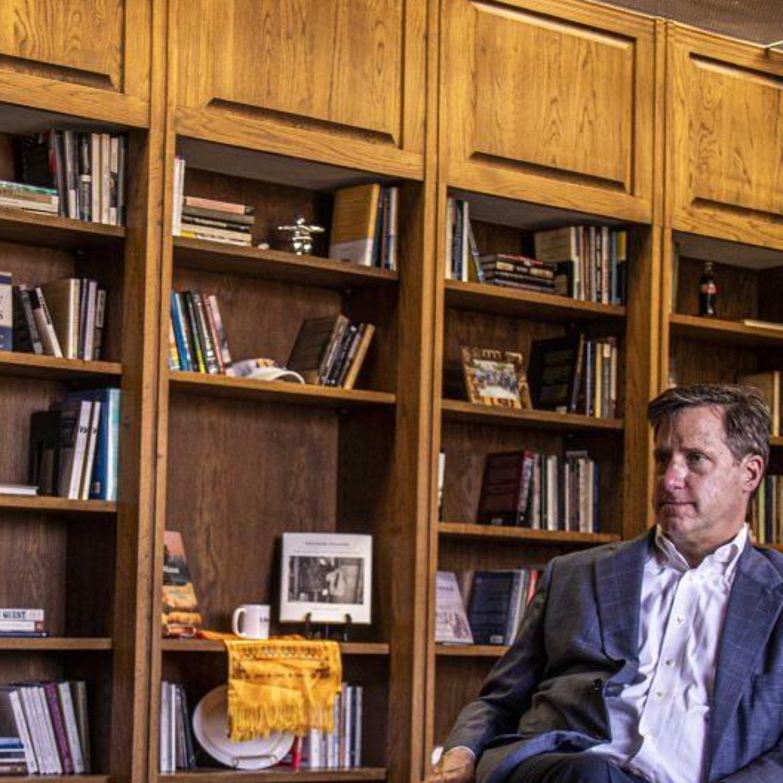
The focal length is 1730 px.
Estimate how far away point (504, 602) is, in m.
5.043
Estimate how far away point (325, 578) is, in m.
4.777
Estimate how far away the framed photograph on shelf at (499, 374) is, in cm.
503.9
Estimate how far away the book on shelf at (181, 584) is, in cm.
446.9
